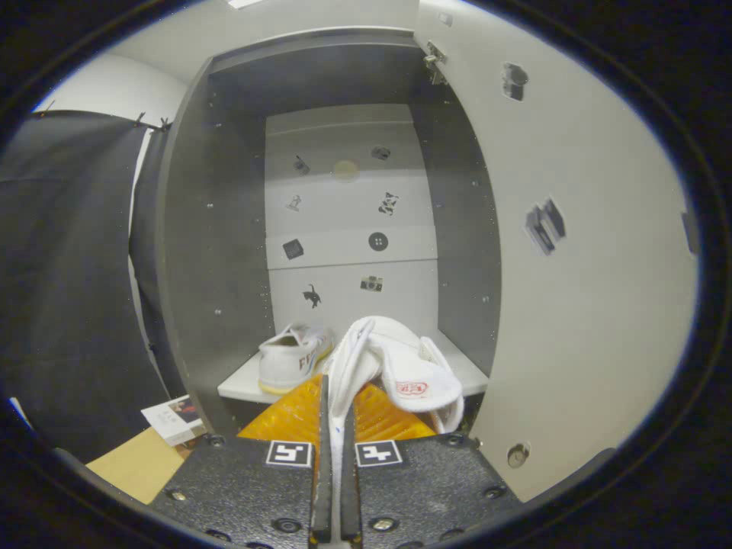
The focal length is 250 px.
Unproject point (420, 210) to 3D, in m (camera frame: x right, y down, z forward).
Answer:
(0.112, -0.146, 0.467)

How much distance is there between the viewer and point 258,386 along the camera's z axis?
0.814ft

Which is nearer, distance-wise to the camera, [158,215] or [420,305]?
[158,215]

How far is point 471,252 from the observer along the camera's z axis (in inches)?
12.34

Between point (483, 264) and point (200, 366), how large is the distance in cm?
37.6

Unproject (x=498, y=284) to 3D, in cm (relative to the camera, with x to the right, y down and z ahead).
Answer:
(14.8, 1.2, 24.4)

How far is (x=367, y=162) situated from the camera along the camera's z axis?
1.506 feet

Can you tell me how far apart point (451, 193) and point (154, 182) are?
966mm

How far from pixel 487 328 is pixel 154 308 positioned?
94.1cm

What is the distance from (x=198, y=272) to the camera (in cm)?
25.2

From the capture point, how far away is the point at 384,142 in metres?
0.456

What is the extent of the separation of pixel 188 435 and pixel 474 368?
577 millimetres

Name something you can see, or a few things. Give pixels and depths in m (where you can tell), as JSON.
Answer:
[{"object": "grey shoe cabinet", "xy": [216, 229], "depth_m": 0.295}, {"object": "open white cabinet door", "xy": [567, 267]}, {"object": "black cloth booth wall", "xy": [56, 282]}, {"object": "small white booklet", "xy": [174, 419], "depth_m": 0.323}]

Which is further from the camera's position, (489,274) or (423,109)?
(423,109)

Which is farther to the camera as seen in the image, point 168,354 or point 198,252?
point 168,354

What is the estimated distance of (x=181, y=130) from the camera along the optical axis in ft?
0.619

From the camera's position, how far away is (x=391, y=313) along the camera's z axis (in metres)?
0.478

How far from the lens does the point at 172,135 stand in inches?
7.07
